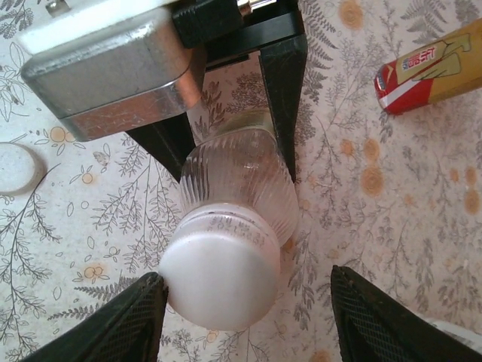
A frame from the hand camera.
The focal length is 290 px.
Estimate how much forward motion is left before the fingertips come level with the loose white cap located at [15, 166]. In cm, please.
12.7 centimetres
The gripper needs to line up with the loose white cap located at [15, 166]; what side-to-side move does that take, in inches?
6.7 inches left
